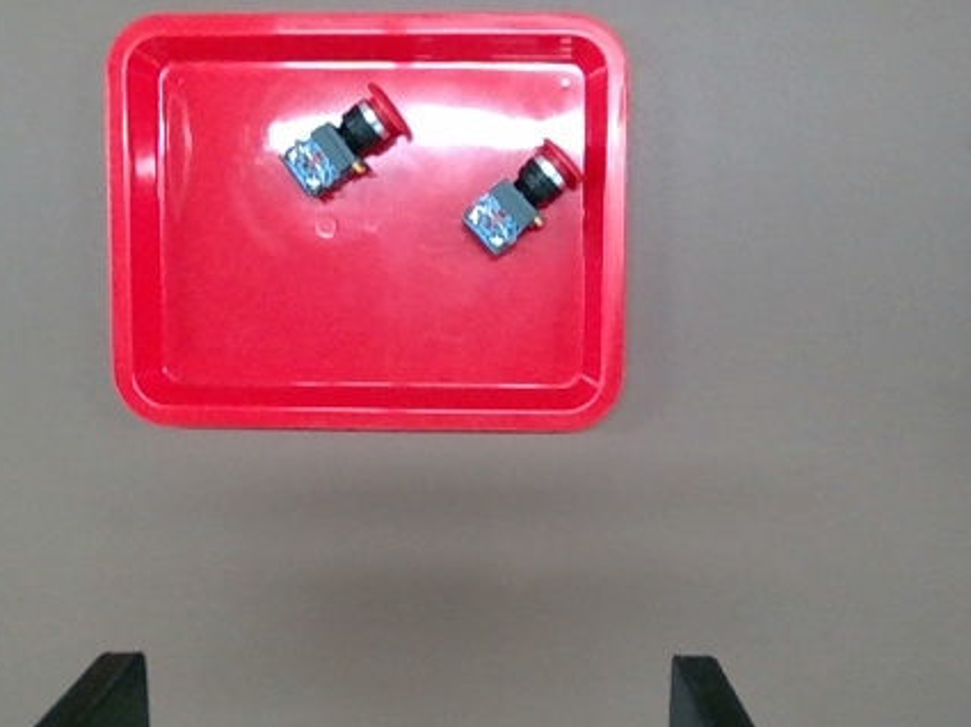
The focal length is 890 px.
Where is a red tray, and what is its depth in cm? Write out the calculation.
Location: (270, 307)
Opposite edges: (110, 222), (624, 222)
Size in the image = 624 - 110 = 514 px
Real size ≈ 32.8 cm
Distance from the camera = focal length * real size / size in the image = 890 * 32.8 / 514 = 56.8 cm
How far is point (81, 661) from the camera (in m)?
0.623
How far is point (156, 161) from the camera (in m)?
0.586
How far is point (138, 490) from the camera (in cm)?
61.2
